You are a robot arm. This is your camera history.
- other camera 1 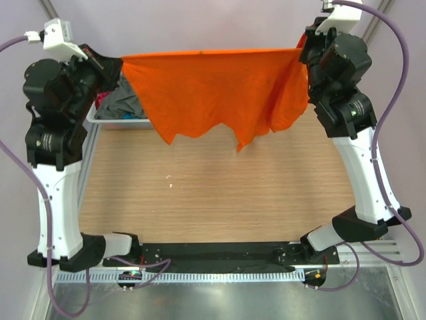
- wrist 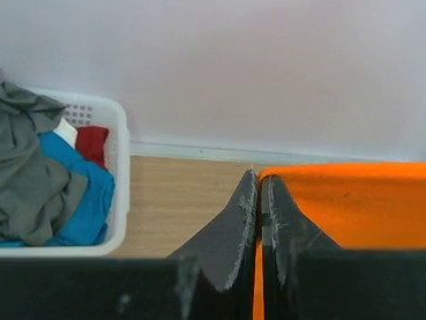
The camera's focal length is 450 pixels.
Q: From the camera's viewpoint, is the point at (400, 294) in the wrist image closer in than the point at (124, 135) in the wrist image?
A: yes
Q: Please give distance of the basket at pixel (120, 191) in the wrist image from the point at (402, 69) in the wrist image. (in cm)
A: 51.8 cm
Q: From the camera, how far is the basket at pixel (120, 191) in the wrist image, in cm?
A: 64.8 cm
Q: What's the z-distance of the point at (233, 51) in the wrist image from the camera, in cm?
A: 69.3 cm
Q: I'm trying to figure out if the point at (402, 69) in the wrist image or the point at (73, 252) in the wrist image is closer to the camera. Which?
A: the point at (73, 252) in the wrist image
